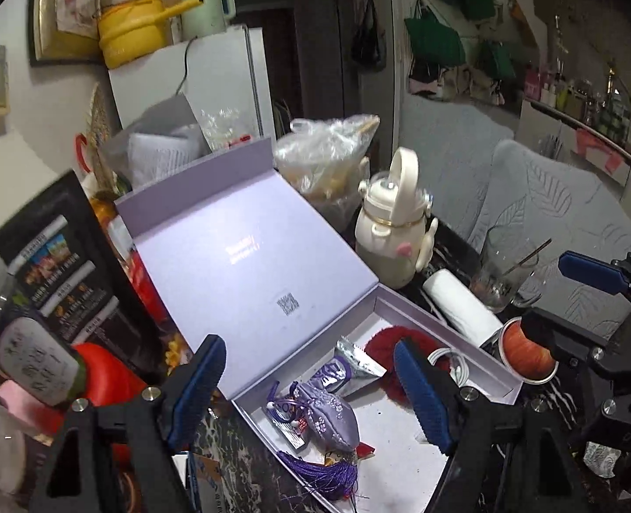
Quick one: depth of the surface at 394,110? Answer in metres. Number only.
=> 1.704
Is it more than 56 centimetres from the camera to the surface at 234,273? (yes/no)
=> no
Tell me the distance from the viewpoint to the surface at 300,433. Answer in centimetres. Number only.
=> 21.8
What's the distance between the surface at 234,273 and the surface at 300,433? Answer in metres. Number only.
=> 0.183
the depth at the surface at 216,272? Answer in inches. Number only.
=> 11.1
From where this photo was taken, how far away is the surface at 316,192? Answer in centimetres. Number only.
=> 38.5
